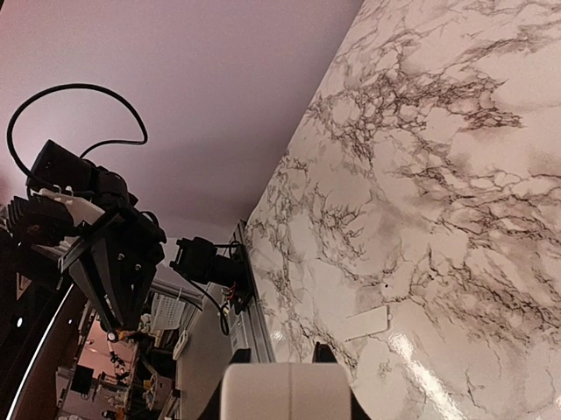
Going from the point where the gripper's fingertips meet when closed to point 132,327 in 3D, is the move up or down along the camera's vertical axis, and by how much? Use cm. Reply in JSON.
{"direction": "down", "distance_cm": 4.1}

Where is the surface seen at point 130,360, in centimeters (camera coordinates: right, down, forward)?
(-177.2, 188.1, 312.1)

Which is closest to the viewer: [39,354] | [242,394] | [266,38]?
[242,394]

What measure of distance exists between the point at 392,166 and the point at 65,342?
18.584ft

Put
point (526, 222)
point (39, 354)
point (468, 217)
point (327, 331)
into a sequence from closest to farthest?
point (526, 222) < point (468, 217) < point (327, 331) < point (39, 354)

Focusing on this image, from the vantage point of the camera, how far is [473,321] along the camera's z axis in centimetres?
17.2

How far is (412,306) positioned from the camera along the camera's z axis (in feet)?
0.759

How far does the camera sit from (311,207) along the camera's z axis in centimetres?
48.0

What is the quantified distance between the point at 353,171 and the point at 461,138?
0.175 m

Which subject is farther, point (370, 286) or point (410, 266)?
point (370, 286)

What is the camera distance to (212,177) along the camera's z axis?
0.765m

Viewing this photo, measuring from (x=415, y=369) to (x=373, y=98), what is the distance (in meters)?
0.372

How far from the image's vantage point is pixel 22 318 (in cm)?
341.3

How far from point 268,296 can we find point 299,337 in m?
0.136

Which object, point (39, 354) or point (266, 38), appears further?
point (39, 354)

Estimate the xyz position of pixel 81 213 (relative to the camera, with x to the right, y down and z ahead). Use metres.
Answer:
(-0.166, 0.005, 0.226)

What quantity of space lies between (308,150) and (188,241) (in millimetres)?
297

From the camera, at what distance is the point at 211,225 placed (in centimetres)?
81.6

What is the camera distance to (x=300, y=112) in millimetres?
746

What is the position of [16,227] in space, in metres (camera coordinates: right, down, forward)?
(-0.189, 0.014, 0.165)

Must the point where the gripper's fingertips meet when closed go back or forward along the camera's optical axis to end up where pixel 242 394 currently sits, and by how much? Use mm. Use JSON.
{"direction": "back", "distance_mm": 31}

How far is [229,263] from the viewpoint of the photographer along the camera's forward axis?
0.621 metres

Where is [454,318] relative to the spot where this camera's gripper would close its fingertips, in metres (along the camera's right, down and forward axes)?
(0.133, 0.032, 0.095)

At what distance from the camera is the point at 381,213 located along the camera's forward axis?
0.319 meters

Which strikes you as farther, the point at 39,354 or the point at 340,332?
the point at 39,354

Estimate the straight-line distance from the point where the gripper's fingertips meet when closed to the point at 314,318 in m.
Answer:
0.278

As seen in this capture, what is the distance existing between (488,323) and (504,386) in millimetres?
47
